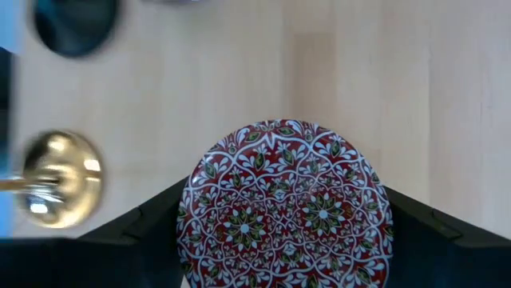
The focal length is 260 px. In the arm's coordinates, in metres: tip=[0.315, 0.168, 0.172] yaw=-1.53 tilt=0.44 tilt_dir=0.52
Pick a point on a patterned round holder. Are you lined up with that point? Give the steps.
Patterned round holder: at (288, 203)
Spot straight below the gripper: (279, 186)
Offset right in the image ≈ 0.007 m
Offset up in the image ≈ 0.001 m
Image right, in the arm's axes = (cos(yaw), sin(yaw)) = (cos(-1.53), sin(-1.53)) = (0.041, -0.999)
Image up, in the arm's axes = (-sin(yaw), cos(yaw)) = (0.999, 0.041)
Move = offset right × image right + offset up × image up = 0.007 × (0.041, -0.999) + 0.001 × (0.999, 0.041) = (0.001, -0.007) m
New position = tip + move = (0.315, 0.168) + (0.001, -0.007) = (0.316, 0.161) m
Length of the move = √(0.001² + (-0.007)²) = 0.007 m
Lined up (within 0.02 m)? 0.007 < 0.02, so yes
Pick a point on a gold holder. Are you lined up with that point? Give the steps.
Gold holder: at (59, 173)
Spot straight below the gripper: (279, 186)
Offset right in the image ≈ -0.147 m
Offset up in the image ≈ 0.001 m
Image right, in the arm's axes = (cos(yaw), sin(yaw)) = (cos(-1.53), sin(-1.53)) = (0.041, -0.999)
Image up, in the arm's axes = (-sin(yaw), cos(yaw)) = (0.999, 0.041)
Move = offset right × image right + offset up × image up = -0.147 × (0.041, -0.999) + 0.001 × (0.999, 0.041) = (-0.005, 0.147) m
New position = tip + move = (0.315, 0.168) + (-0.005, 0.147) = (0.310, 0.315) m
Length of the move = √((-0.005)² + 0.147²) = 0.147 m
Lined up (within 0.02 m)? 0.147 ≥ 0.02, so no
